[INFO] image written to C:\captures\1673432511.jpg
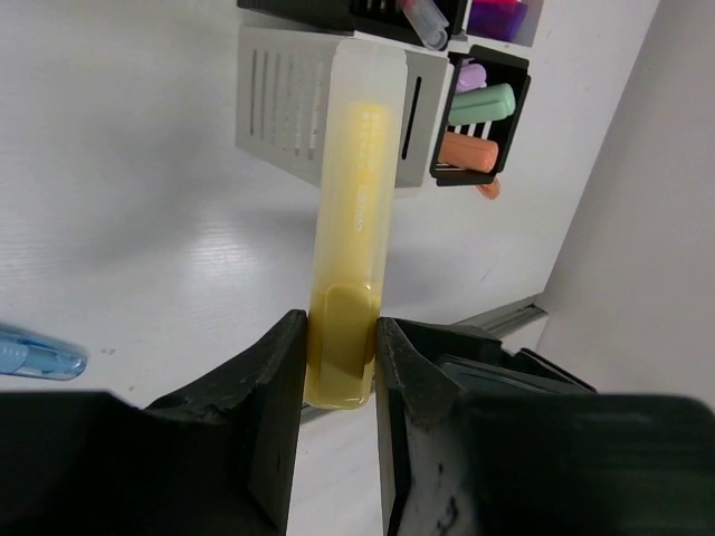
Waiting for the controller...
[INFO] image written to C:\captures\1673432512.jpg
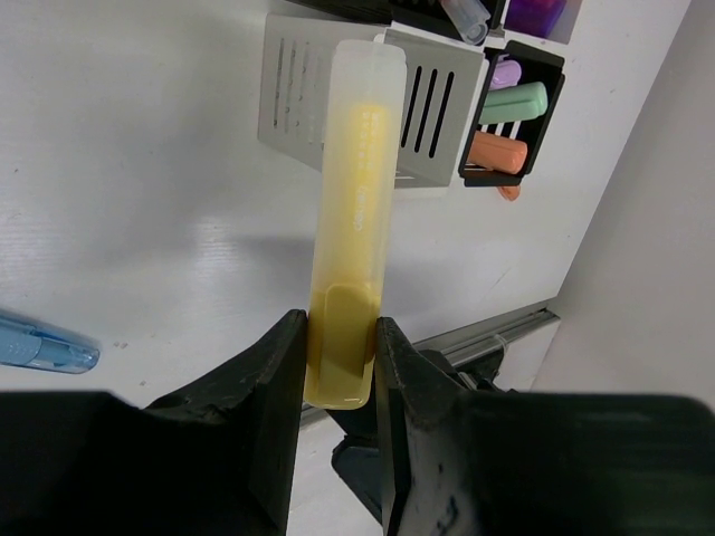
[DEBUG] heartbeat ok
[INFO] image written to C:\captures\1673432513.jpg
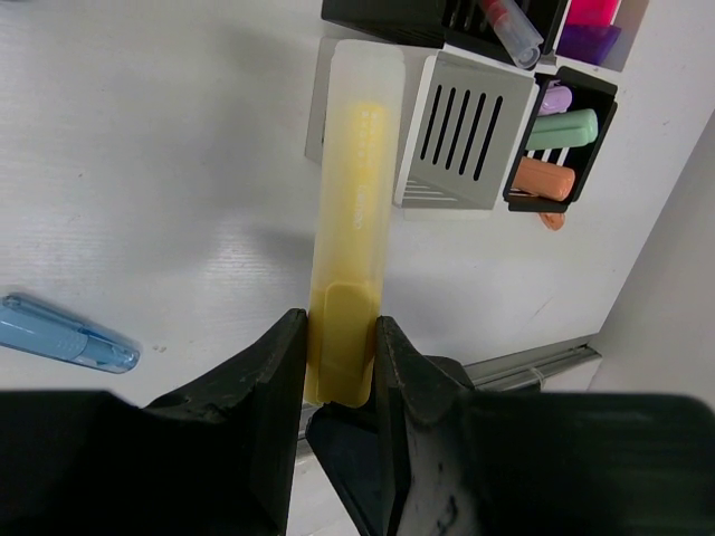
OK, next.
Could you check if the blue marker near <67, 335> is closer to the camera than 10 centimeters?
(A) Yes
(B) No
B
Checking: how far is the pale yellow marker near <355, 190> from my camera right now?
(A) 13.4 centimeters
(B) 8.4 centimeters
A
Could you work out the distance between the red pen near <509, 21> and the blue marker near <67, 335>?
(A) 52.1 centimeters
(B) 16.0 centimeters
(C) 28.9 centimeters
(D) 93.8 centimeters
C
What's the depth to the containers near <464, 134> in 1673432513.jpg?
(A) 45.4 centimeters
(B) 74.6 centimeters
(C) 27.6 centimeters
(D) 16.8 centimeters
C
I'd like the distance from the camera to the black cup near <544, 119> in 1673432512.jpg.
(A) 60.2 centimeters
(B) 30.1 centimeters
B
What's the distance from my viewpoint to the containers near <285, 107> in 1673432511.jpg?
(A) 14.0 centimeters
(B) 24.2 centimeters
B
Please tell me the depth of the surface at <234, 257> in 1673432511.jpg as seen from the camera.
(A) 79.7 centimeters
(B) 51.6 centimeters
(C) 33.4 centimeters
C
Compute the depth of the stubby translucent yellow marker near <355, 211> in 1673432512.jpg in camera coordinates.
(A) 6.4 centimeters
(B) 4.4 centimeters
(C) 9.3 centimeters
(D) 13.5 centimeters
D
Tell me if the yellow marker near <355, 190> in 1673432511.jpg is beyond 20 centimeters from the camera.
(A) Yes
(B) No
B
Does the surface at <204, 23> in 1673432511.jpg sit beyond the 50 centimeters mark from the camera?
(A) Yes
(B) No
B
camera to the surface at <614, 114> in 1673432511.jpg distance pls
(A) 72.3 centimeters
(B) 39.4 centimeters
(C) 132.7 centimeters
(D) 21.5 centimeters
A
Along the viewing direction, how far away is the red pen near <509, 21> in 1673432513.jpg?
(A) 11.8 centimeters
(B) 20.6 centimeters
B
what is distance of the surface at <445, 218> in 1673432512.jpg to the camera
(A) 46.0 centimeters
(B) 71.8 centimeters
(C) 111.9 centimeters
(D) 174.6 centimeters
A
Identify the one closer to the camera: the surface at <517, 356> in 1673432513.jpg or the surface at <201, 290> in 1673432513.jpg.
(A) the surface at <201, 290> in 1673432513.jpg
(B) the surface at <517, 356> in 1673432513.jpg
A
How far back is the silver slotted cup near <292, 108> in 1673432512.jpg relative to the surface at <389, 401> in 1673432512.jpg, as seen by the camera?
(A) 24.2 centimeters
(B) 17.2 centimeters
B
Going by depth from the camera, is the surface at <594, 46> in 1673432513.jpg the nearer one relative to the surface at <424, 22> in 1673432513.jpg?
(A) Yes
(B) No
B
